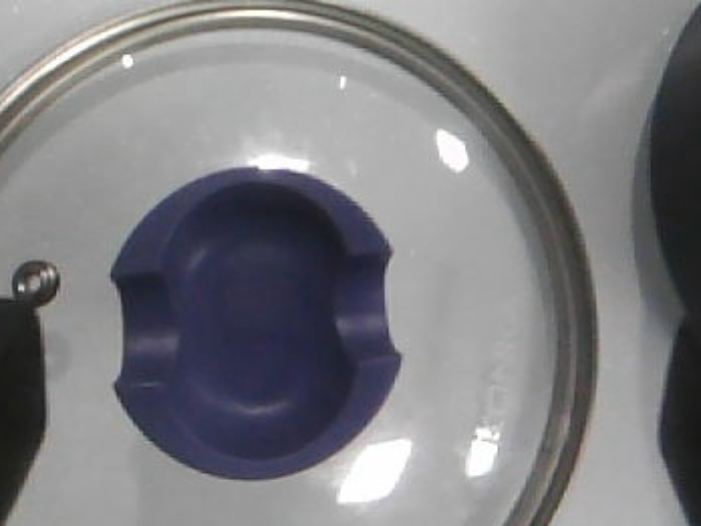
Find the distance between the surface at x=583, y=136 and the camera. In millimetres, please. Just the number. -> 271
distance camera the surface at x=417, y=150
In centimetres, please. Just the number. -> 26.6
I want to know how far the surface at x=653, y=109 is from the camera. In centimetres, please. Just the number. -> 27.1
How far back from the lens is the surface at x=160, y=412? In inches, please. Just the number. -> 7.6
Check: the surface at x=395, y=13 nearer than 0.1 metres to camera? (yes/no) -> No.
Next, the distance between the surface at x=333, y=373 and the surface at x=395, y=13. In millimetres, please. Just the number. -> 113
